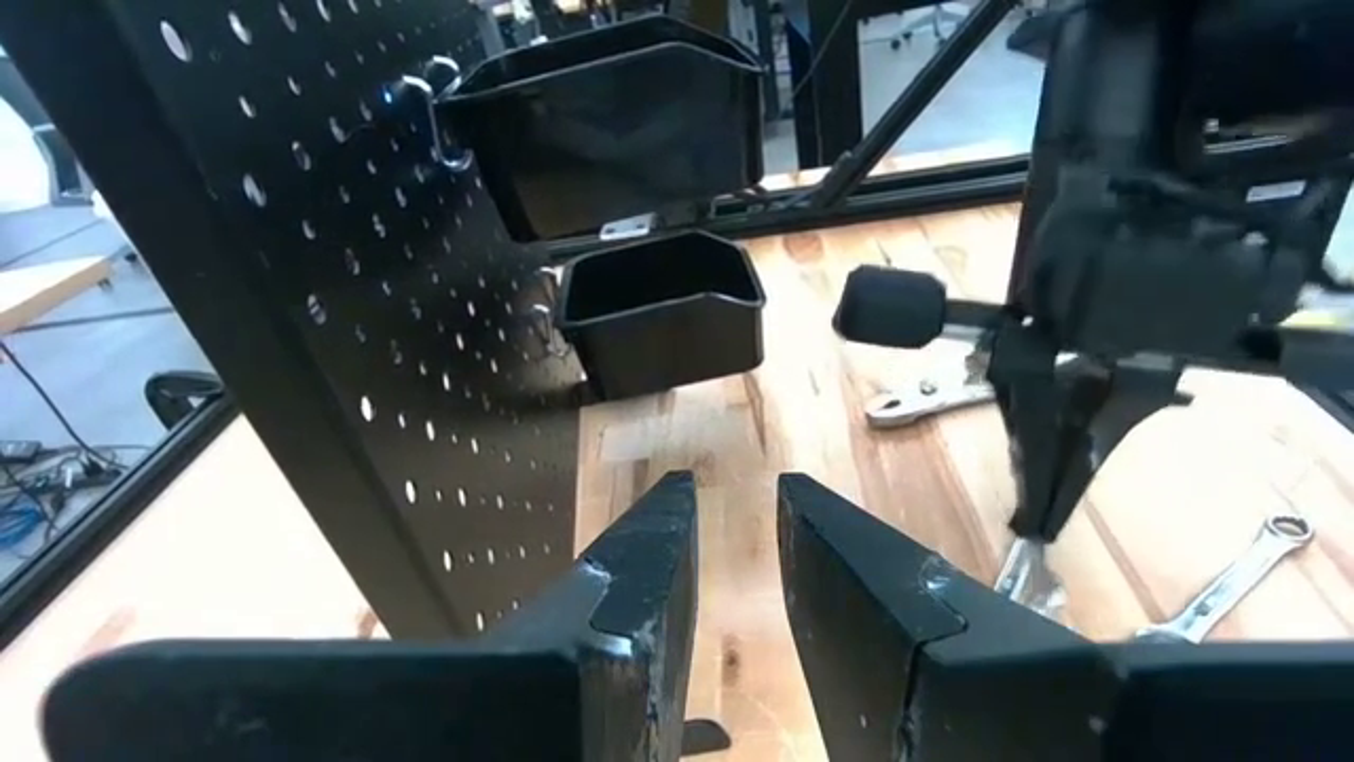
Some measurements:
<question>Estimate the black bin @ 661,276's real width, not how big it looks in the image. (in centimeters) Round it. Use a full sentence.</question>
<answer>A grasp on the black bin @ 661,276 requires a jaw opening of about 11 centimeters.</answer>
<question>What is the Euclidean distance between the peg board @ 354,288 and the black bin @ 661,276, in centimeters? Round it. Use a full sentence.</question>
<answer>The distance from the peg board @ 354,288 to the black bin @ 661,276 is 27 centimeters.</answer>
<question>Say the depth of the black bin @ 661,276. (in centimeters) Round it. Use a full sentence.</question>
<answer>The distance between the lens and the black bin @ 661,276 is 42 centimeters.</answer>
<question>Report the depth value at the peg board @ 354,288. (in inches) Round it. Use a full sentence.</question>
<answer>The z-distance from the camera to the peg board @ 354,288 is 6 inches.</answer>
